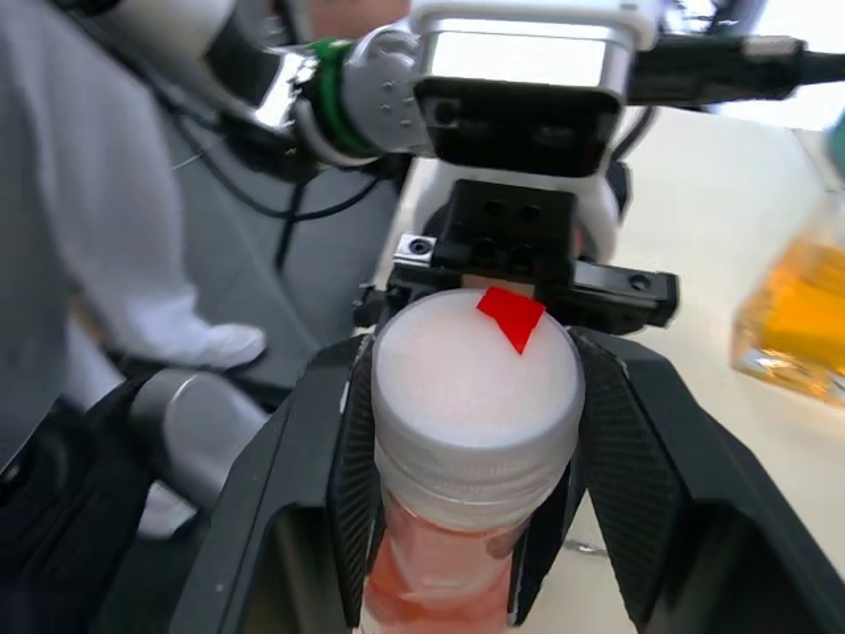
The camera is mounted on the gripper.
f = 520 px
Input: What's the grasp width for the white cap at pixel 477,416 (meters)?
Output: 0.034
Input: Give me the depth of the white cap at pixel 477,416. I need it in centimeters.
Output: 8.1
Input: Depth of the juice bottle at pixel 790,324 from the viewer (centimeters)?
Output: 30.3
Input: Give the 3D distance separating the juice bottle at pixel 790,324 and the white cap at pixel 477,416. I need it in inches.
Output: 12.0
